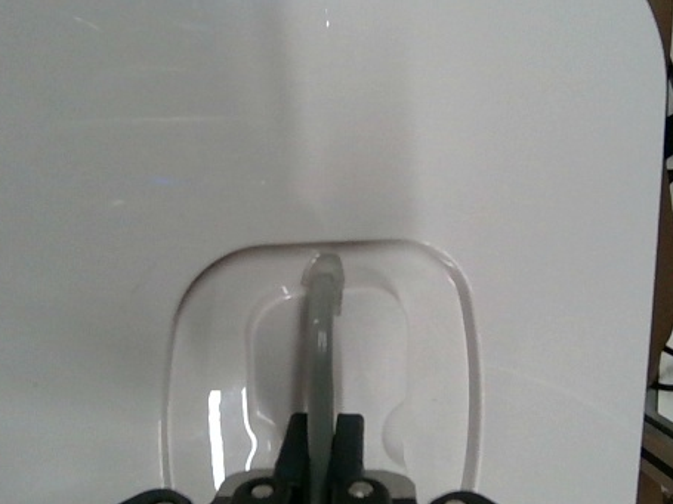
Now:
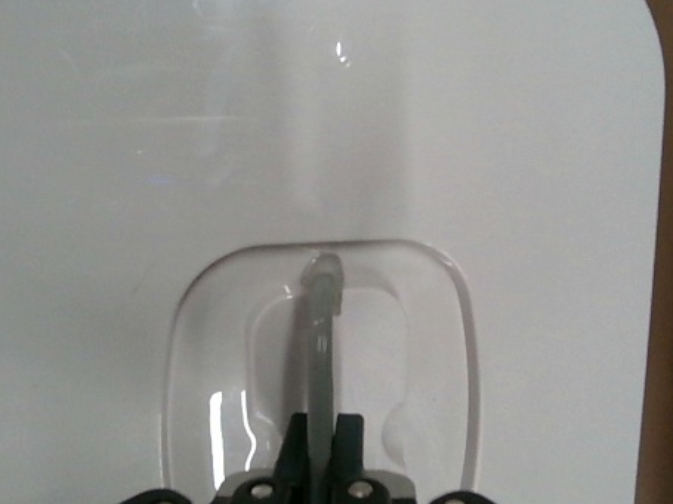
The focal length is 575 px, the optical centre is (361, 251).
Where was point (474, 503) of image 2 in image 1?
on the gripper
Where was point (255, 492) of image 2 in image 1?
on the gripper
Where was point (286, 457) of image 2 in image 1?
on the gripper
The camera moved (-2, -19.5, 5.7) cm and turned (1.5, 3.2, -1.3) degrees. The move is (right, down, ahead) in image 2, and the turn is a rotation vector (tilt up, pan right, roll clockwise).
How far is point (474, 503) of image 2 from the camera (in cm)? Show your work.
Match in image 1: it moves with the camera, so can't triangulate
Estimated depth ~ 11.1 cm
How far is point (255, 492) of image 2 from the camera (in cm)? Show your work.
Match in image 1: it moves with the camera, so can't triangulate
Estimated depth ~ 11.7 cm
